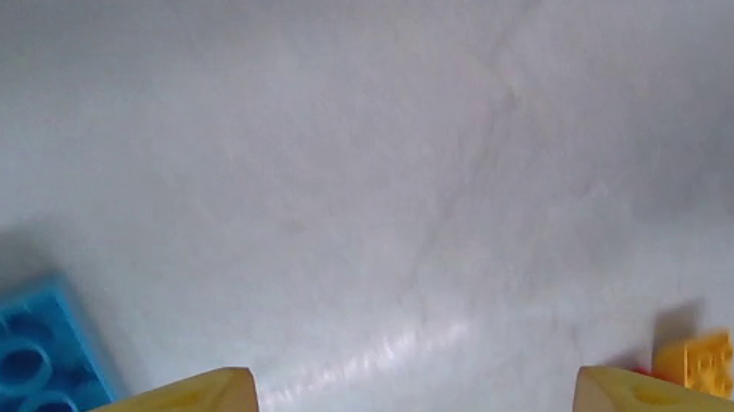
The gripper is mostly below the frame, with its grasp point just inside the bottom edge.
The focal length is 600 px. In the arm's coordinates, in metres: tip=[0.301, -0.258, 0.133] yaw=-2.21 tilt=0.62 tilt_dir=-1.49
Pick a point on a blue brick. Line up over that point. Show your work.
Blue brick: at (18, 355)
Going straight down, the gripper lands at: (247, 267)
Error right in the image: about -0.062 m
Error up in the image: about -0.012 m
Image right, in the arm's axes = (cos(yaw), sin(yaw)) = (cos(-2.21), sin(-2.21)) = (-0.597, -0.803)
Image up, in the arm's axes = (-sin(yaw), cos(yaw)) = (0.803, -0.597)
Move = error right * image right + error up * image up = -0.062 * (-0.597, -0.803) + (-0.012) * (0.803, -0.597) = (0.027, 0.057) m
New position = tip + move = (0.301, -0.258) + (0.027, 0.057) = (0.328, -0.201) m
Distance to move = sqrt(0.027^2 + 0.057^2) = 0.063 m
Already lined up (within 0.02 m)? 0.063 >= 0.02, so no
